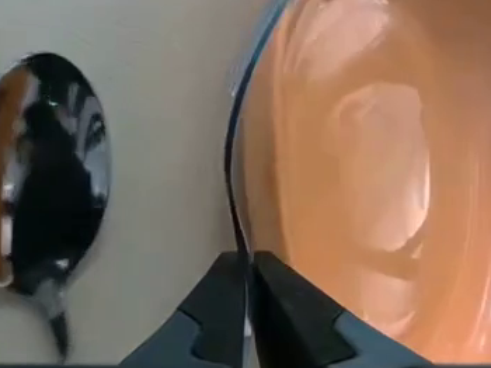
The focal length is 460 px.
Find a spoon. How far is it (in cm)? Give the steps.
Position in the image: (34, 207)
Edges: (5, 287), (65, 58)
Apparent size = sqrt((65 - 5)^2 + (287 - 58)^2) = 237 px
Real size: about 5.8 cm
Depth = focal length * real size / apparent size = 460 * 5.8 / 237 = 11.3 cm
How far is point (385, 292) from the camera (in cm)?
21.9
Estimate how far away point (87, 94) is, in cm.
11.9
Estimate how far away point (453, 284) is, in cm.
25.3
